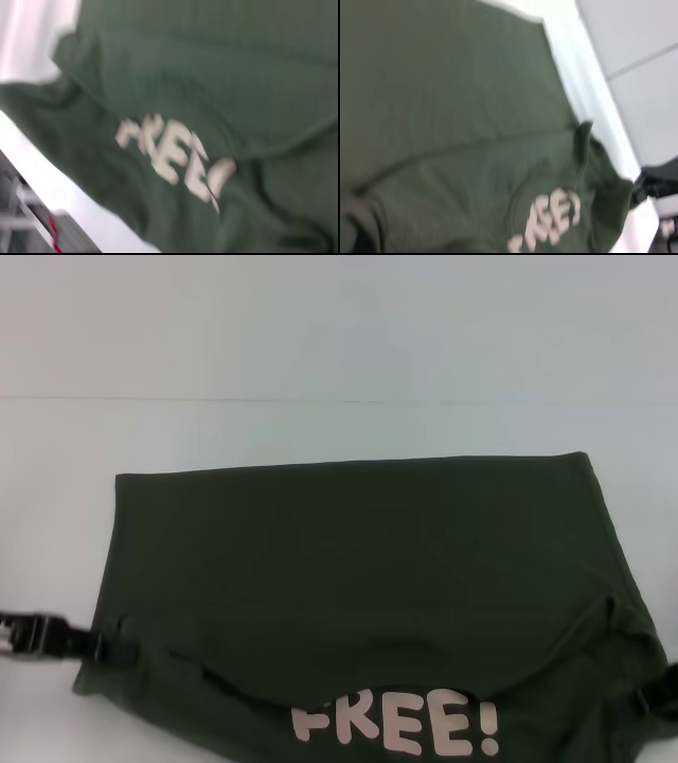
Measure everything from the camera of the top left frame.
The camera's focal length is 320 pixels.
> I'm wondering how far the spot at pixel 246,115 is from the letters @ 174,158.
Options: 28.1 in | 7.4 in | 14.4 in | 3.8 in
3.8 in
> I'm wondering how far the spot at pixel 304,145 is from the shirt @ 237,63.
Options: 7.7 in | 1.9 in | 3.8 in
3.8 in
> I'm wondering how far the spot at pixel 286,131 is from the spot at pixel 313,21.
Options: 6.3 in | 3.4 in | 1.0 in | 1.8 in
3.4 in
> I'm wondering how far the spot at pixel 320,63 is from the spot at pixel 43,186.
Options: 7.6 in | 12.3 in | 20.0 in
20.0 in
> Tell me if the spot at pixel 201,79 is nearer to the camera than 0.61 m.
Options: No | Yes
Yes
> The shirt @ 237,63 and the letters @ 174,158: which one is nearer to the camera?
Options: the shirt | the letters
the shirt
